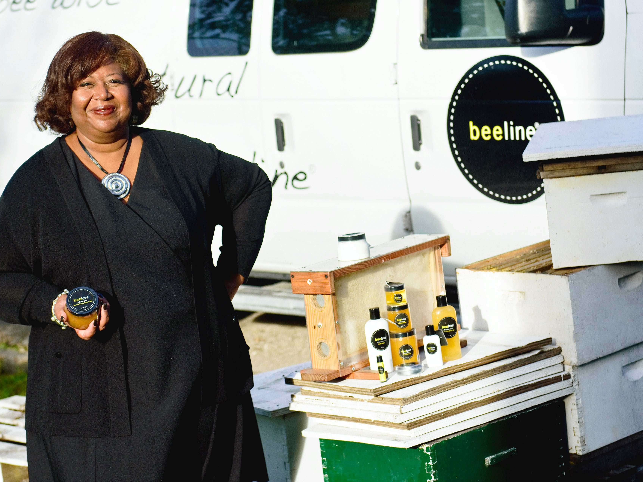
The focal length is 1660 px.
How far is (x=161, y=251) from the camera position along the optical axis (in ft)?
14.9

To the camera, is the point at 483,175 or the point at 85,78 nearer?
the point at 85,78

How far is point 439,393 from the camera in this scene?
5.08 meters

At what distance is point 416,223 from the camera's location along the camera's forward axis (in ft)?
29.1

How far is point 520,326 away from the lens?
6.01 metres

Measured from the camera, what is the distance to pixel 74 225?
4.43 m

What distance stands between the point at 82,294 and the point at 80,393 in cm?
32

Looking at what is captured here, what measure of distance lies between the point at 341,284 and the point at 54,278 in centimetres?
117

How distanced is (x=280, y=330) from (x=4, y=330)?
2288mm

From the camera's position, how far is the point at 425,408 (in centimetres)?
502

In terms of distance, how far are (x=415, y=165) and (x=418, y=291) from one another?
275cm

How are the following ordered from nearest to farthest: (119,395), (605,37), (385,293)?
(119,395)
(385,293)
(605,37)

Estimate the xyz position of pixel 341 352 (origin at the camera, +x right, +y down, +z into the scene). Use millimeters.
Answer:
(66, 361, 5388)

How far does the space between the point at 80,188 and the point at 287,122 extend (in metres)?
5.05

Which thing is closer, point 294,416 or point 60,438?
point 60,438

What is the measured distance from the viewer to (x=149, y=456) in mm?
4475

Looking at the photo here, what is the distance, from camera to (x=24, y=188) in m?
4.48

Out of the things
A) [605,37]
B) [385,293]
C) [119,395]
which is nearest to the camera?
[119,395]

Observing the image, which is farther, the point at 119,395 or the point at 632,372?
the point at 632,372

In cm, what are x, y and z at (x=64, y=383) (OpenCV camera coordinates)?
(-69, 38, 445)

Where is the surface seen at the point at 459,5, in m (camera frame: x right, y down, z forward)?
(0.69, -1.18, 8.34)

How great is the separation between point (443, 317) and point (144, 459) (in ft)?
4.84

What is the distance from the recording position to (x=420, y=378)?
16.9 feet
